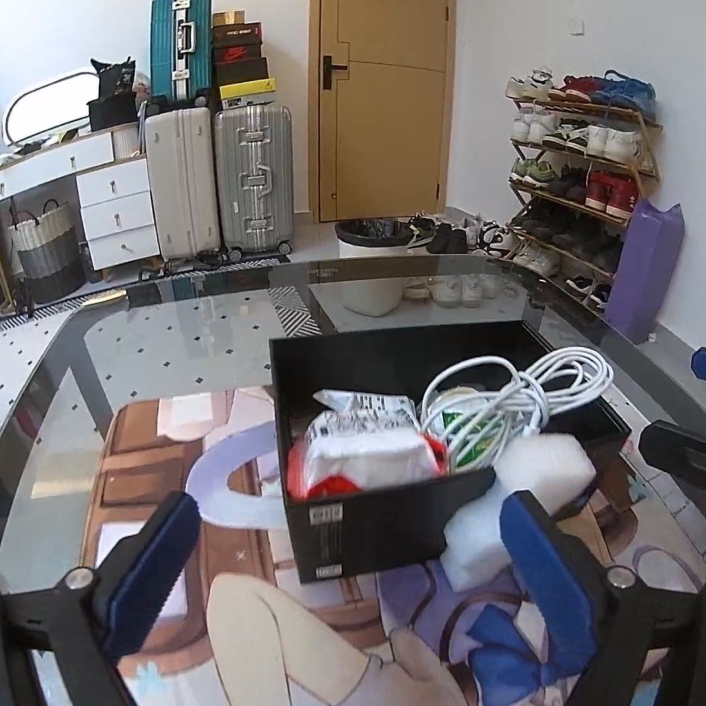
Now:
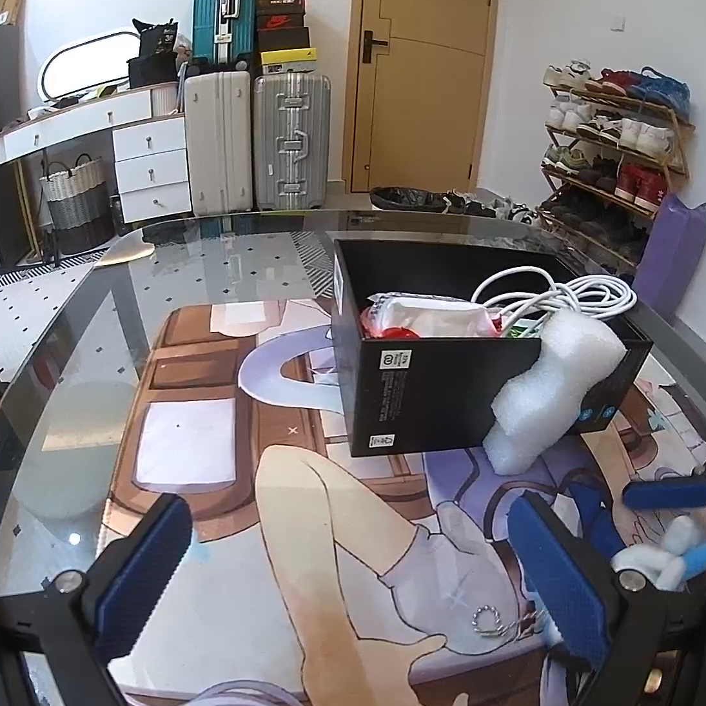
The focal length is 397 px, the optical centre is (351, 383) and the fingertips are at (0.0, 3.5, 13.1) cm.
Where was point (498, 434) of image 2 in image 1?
[452, 561]
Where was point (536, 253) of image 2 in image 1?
[499, 322]
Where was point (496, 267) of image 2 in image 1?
[452, 355]
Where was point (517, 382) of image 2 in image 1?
[470, 510]
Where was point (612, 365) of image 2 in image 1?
[573, 492]
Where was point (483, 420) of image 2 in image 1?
[436, 542]
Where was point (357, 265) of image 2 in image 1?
[293, 373]
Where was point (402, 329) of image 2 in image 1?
[330, 478]
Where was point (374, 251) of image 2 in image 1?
[313, 350]
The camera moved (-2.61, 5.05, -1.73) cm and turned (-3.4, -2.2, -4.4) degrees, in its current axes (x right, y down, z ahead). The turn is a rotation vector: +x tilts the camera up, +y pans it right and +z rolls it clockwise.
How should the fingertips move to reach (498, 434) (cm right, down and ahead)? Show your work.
Match in image 1: (452, 561)
Lens distortion: too large to triangulate
Estimated depth ~ 19.2 cm
Right of the camera ~ 7.5 cm
Down from the camera ~ 2.6 cm
From the fingertips = (right, down, depth) - fingertips = (7.5, 2.6, 19.2) - (0.0, 3.5, 13.1) = (7.5, -0.9, 6.1) cm
Would the fingertips close on that exact spot? no
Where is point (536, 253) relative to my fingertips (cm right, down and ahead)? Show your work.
Match in image 1: (499, 322)
Lens distortion: too large to triangulate
Estimated depth ~ 26.5 cm
Right of the camera ~ 13.9 cm
Down from the camera ~ -9.8 cm
From the fingertips = (right, down, depth) - fingertips = (13.9, -9.8, 26.5) - (0.0, 3.5, 13.1) = (13.9, -13.3, 13.4) cm
Would the fingertips close on that exact spot? no
